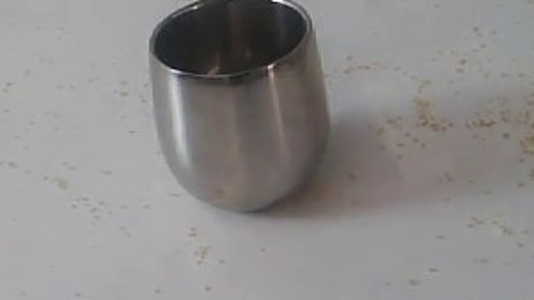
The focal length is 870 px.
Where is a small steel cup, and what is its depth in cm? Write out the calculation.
Location: (215, 86)
Opposite edges: (157, 114), (325, 90)
Size in pixels = √((325 - 157)² + (114 - 90)²) = 170 px
Physical size ≈ 6.9 cm
Depth = focal length · physical size / size in pixels = 870 · 6.9 / 170 = 35.3 cm
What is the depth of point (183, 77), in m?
0.33
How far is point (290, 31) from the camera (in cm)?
36.3
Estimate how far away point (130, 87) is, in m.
0.47
